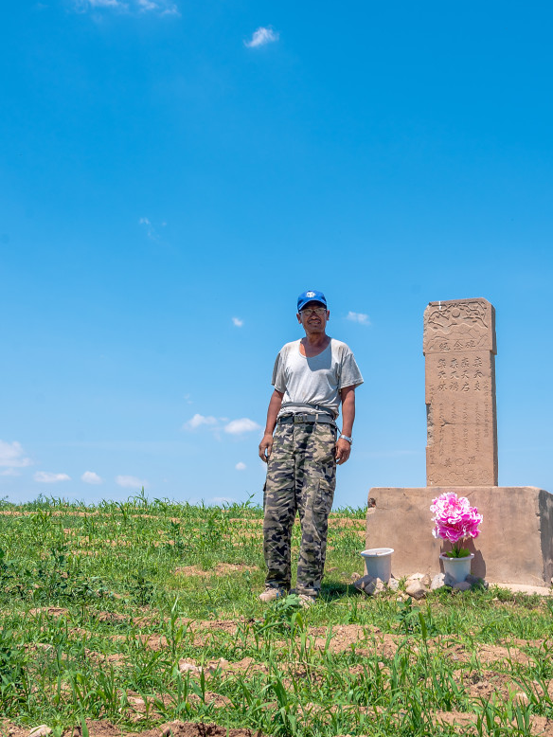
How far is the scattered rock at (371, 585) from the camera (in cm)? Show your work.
Endpoints: (357, 578), (382, 591)
Real span ≈ 21.3 cm
Apparent span = √((382 - 357)² + (591 - 578)²) = 28 px
Focal length ≈ 760 px
Distance from the camera = focal length · real span / apparent span = 760 · 21.3 / 28 = 578.1 cm
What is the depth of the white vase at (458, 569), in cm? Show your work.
Endpoints: (439, 557), (473, 557)
Real span ≈ 27.7 cm
Apparent span = 473 - 439 = 34 px
Distance from the camera = focal length · real span / apparent span = 760 · 27.7 / 34 = 619.2 cm
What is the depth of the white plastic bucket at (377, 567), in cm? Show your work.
Endpoints: (386, 547), (386, 582)
Real span ≈ 27.6 cm
Apparent span = 582 - 547 = 35 px
Distance from the camera = focal length · real span / apparent span = 760 · 27.6 / 35 = 599.3 cm
